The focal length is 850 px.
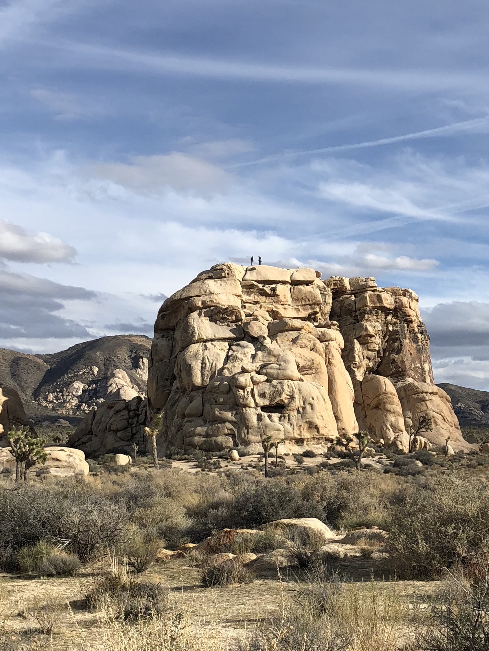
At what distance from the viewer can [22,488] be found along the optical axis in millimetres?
18958

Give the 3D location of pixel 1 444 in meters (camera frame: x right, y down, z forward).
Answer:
(-14.78, 7.37, 52.76)

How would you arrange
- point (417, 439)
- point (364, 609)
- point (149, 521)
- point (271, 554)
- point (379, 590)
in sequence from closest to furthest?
point (364, 609)
point (379, 590)
point (271, 554)
point (149, 521)
point (417, 439)

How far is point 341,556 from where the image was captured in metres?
14.6

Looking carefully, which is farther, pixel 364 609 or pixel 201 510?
pixel 201 510

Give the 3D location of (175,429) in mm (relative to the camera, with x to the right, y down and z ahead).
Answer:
(-4184, 6517, 52970)

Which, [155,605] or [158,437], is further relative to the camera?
[158,437]

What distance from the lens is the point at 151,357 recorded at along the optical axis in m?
59.2

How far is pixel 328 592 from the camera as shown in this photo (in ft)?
32.9

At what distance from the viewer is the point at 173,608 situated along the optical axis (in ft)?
33.4

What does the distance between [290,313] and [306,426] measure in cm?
1074

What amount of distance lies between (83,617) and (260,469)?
106 ft

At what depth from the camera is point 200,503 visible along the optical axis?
22.6m

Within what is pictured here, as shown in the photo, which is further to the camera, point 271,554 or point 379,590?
point 271,554

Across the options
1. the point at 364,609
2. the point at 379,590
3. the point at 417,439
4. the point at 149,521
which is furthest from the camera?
the point at 417,439

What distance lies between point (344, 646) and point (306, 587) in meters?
3.53

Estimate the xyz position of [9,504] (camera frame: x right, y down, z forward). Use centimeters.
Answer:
(-438, 339, 1620)

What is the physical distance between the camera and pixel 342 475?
2586 centimetres

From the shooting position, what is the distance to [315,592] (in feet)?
33.4

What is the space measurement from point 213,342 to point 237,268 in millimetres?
7714

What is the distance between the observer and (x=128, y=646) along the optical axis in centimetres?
462

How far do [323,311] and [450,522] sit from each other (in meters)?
48.2

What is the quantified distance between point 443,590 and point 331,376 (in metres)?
46.1
